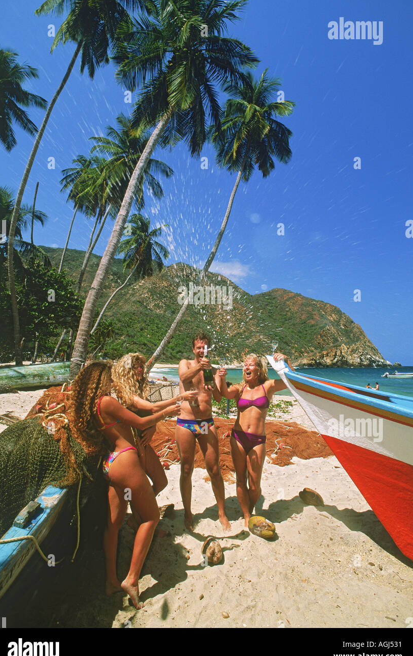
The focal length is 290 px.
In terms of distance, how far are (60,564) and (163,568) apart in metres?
0.90

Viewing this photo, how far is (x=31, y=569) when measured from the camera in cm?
186

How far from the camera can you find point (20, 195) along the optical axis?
12.5 meters

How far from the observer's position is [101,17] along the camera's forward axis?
1047 centimetres

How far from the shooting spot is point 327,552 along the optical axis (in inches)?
113

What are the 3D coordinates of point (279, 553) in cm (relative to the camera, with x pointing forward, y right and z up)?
(286, 70, -217)

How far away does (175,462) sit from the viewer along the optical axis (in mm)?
5353

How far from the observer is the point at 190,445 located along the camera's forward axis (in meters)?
3.15

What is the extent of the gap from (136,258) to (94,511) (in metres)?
25.6

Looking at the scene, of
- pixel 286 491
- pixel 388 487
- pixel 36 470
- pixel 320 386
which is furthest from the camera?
pixel 286 491

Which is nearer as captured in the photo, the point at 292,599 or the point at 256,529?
the point at 292,599

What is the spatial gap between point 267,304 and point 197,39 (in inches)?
1279

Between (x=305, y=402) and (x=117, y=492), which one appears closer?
(x=117, y=492)

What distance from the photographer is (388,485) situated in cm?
283

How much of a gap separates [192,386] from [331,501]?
246 cm

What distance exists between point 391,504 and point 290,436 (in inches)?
153

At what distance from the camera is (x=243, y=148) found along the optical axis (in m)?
14.5

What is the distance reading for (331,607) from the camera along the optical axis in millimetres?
2264

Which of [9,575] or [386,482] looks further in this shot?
[386,482]

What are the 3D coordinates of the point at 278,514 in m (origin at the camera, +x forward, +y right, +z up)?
(3.60, 0.87, -2.27)

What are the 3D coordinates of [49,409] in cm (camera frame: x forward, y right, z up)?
(250, -135, -70)

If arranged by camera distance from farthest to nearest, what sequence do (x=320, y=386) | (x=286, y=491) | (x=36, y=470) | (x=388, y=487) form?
(x=286, y=491), (x=320, y=386), (x=388, y=487), (x=36, y=470)
